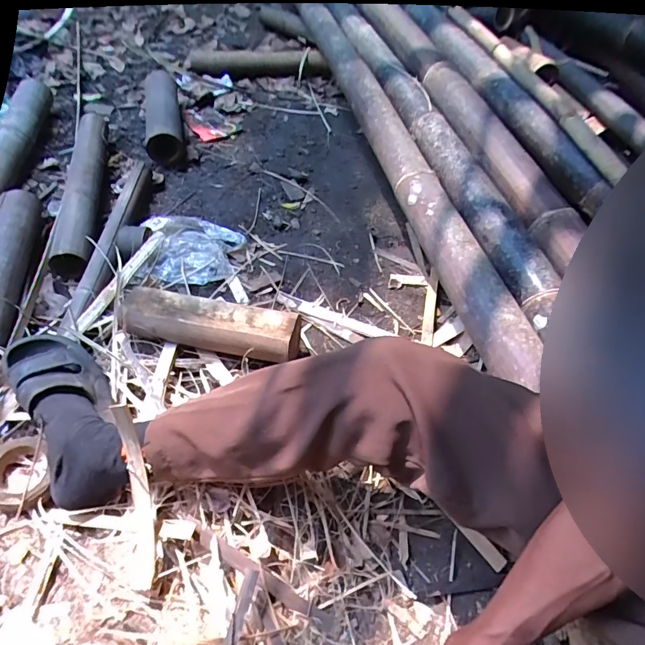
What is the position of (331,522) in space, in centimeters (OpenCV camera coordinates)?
(1.2, 27.2, 57.6)

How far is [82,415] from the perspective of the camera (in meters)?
0.557

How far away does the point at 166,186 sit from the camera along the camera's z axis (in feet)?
3.252

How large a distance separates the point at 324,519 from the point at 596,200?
772mm

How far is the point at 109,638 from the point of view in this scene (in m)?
0.449

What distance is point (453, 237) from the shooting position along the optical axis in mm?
731

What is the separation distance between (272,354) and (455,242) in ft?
1.188

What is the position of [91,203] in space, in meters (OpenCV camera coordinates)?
(-0.464, -0.238, 0.850)

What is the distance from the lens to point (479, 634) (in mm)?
366

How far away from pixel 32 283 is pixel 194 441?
52.4 cm

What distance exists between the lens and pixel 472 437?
1.272ft

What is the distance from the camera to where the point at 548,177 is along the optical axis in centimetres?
84.5

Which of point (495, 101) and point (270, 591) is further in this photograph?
point (495, 101)

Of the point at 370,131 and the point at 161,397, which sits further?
the point at 370,131

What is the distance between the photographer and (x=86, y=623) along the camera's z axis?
49.9cm

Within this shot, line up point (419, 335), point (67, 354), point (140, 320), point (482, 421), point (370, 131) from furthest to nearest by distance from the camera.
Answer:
point (370, 131) → point (419, 335) → point (140, 320) → point (67, 354) → point (482, 421)

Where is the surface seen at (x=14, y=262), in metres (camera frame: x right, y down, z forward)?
(-0.534, -0.104, 0.736)

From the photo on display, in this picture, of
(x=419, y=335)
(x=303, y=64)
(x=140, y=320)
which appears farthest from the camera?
(x=303, y=64)

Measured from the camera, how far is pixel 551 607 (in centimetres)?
34.7

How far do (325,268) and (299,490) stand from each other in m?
0.443

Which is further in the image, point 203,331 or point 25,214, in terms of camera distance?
point 25,214

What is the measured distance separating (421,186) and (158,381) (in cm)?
58.8

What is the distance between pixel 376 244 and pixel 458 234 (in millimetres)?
218
